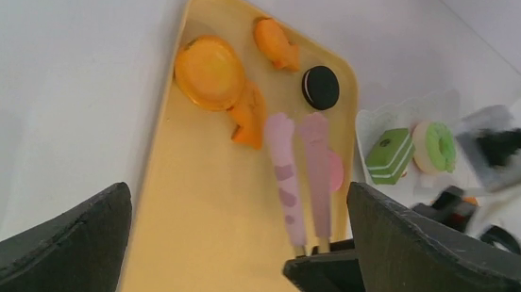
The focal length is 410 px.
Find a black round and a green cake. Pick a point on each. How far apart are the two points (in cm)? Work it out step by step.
Black round: at (321, 86), depth ≈ 42.5 cm
Green cake: at (389, 152), depth ≈ 45.3 cm
Difference across the image ≈ 10.7 cm
Depth difference = 45.3 − 42.5 = 2.8 cm
Total distance = √(difference across the image² + depth difference²) = √(10.7² + 2.8²) = 11.1 cm
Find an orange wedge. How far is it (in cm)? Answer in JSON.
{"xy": [249, 109], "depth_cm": 36.1}
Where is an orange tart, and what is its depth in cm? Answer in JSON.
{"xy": [209, 73], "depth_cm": 33.5}
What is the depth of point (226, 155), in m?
0.36
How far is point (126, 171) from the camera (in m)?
0.31
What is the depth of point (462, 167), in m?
0.57
